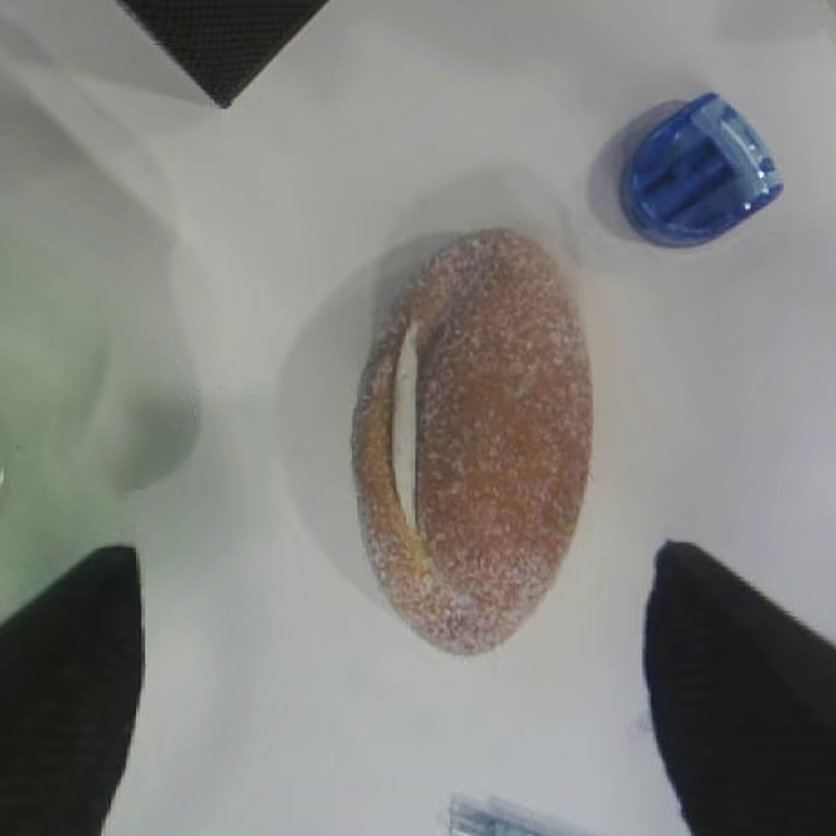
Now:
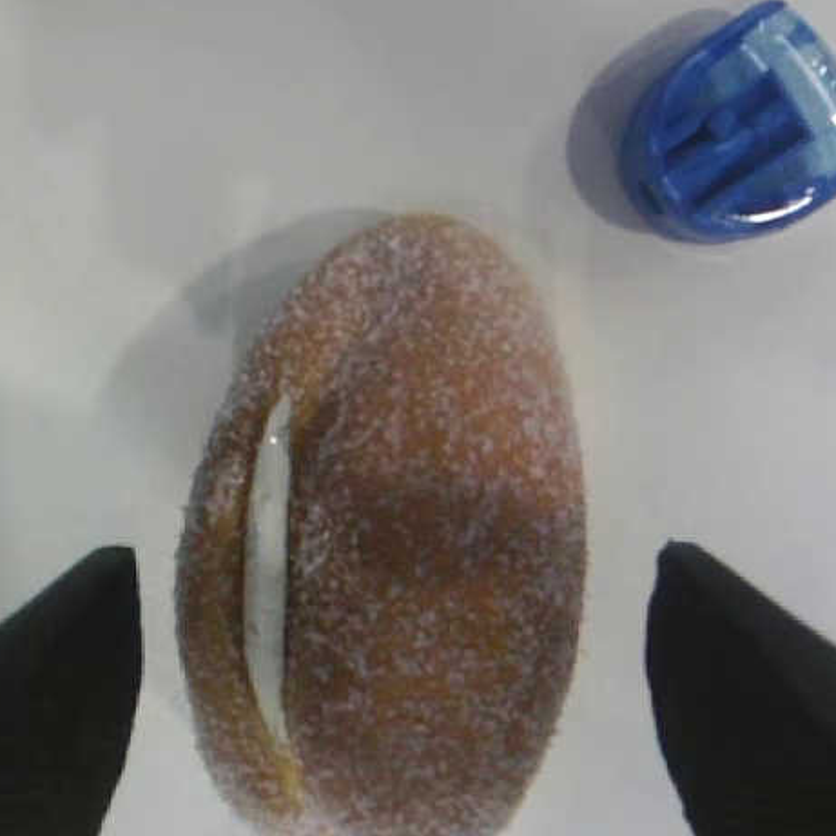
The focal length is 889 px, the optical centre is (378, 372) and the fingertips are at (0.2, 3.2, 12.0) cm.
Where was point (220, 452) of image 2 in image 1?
[378, 355]
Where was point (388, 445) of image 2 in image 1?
[473, 345]
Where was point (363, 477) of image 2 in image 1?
[459, 364]
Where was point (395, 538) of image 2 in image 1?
[478, 395]
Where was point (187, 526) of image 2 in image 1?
[360, 397]
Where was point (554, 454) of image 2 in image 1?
[569, 353]
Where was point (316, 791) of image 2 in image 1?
[434, 552]
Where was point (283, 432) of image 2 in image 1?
[414, 342]
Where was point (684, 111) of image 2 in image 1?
[655, 162]
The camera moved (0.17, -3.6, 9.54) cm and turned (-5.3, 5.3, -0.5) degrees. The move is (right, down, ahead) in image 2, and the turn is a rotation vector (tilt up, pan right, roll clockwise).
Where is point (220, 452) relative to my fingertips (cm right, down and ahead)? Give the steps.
Same point in image 1: (378, 355)
Lens distortion: small
With the camera's turn undone = (378, 355) rotated by (5.3, -5.3, 0.5) degrees = (296, 272)
Disparity in y = 272 − 452 = -180 px
Pixels from centre = 272 − 372 = -100 px
Depth = (focal length × move down − pixels from centre × move ahead) ÷ disparity = (889 × (-3.6) − (-100) × 9.54) ÷ (-180) = (-3200.4 − (-954)) ÷ (-180) = -2246.4 ÷ (-180) = 12.5 cm
Right of the camera = (x − centre x) × depth ÷ focal length = (220 − 378) × 12.5 ÷ 889 = -2.2 cm
Down from the camera = (y − centre y) × depth ÷ focal length = (452 − 372) × 12.5 ÷ 889 = 1.1 cm
From the fingertips = (right, down, depth) − fingertips = (-2.2, 1.1, 12.5) − (0.2, 3.2, 12.0) = (-2.4, -2.1, 0.5) cm
Would closing now pinch that exact spot? maybe
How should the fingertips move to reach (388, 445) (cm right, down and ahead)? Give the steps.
Same point in image 1: (473, 345)
Lens distortion: small
With the camera's turn undone = (473, 345) rotated by (5.3, -5.3, 0.5) degrees = (391, 263)
Disparity in y = 263 − 445 = -182 px
Pixels from centre = 263 − 372 = -109 px
Depth = (focal length × move down − pixels from centre × move ahead) ÷ disparity = (889 × (-3.6) − (-109) × 9.54) ÷ (-182) = (-3200.4 − (-1039.86)) ÷ (-182) = -2160.54 ÷ (-182) = 11.9 cm
Right of the camera = (x − centre x) × depth ÷ focal length = (388 − 378) × 11.9 ÷ 889 = 0.1 cm
Down from the camera = (y − centre y) × depth ÷ focal length = (445 − 372) × 11.9 ÷ 889 = 1.0 cm
From the fingertips = (right, down, depth) − fingertips = (0.1, 1.0, 11.9) − (0.2, 3.2, 12.0) = (-0.1, -2.2, -0.1) cm
Would closing now pinch that exact spot? no
